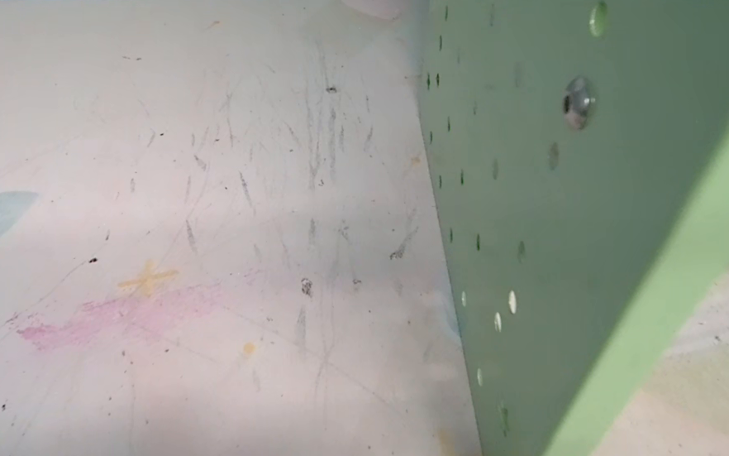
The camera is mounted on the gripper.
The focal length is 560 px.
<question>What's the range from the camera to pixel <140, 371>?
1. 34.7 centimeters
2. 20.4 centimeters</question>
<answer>2</answer>
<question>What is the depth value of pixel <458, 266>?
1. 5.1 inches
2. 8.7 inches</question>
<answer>2</answer>
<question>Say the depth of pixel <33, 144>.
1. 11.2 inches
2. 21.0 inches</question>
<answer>1</answer>
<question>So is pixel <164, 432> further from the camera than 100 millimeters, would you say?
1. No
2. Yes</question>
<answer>2</answer>
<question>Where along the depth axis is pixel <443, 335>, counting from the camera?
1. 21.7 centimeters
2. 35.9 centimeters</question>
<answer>1</answer>
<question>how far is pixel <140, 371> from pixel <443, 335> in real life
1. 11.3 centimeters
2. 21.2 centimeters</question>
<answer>1</answer>
